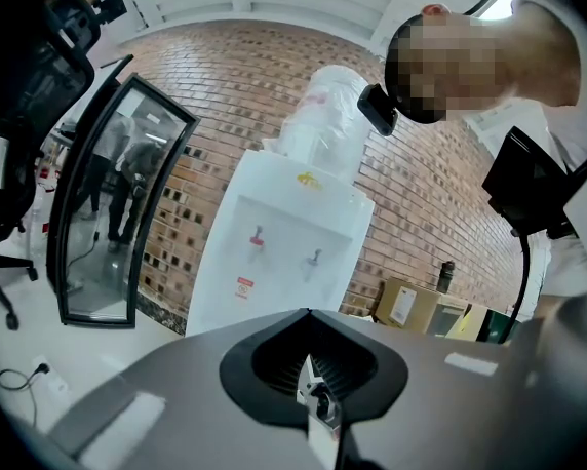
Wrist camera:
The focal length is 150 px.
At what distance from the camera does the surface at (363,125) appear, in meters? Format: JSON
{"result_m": 0.378}
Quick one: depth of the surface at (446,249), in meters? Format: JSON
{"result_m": 0.746}
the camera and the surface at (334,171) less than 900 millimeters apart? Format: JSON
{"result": true}
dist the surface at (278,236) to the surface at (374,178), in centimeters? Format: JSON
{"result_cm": 68.7}
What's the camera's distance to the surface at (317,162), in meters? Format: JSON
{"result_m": 0.352}
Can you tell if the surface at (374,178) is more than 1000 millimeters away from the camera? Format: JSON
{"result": false}
